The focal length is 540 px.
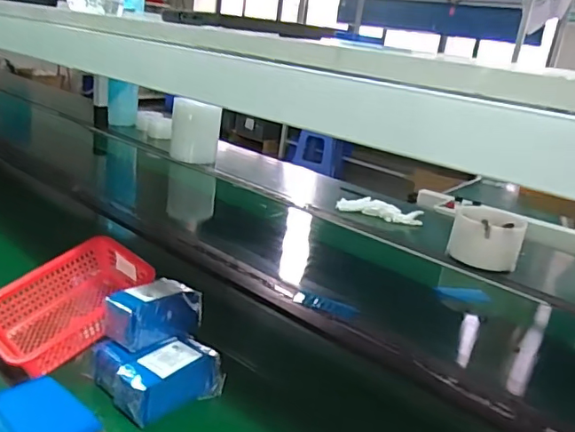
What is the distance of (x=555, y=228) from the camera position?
1.564 m

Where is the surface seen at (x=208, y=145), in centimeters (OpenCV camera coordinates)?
(-28.2, -24.9, 188.7)

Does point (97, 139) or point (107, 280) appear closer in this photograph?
point (107, 280)

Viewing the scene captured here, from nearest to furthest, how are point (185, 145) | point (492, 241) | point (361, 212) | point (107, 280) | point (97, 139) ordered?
1. point (107, 280)
2. point (492, 241)
3. point (361, 212)
4. point (185, 145)
5. point (97, 139)

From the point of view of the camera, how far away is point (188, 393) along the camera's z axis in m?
0.701

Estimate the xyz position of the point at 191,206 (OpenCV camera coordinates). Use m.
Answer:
(-0.364, -0.035, 2.011)

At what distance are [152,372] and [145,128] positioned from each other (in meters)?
1.690

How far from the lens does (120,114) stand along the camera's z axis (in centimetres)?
225.5

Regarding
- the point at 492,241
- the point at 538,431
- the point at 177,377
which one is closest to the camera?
the point at 177,377

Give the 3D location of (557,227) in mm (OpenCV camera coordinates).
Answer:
(775, 32, 1562)

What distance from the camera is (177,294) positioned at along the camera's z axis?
2.418ft

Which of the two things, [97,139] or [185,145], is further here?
[97,139]

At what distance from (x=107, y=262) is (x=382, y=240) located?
36.00 inches

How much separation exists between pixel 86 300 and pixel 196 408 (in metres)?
0.266

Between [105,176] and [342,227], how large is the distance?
1134 mm

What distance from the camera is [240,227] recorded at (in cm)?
211.2

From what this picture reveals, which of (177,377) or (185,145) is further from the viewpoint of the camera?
(185,145)

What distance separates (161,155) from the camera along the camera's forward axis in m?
2.046

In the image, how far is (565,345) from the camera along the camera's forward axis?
1644mm

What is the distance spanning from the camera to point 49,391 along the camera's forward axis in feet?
1.947

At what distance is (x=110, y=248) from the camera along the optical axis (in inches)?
33.86

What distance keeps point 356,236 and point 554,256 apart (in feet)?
1.892

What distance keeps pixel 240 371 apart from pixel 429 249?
0.736 m
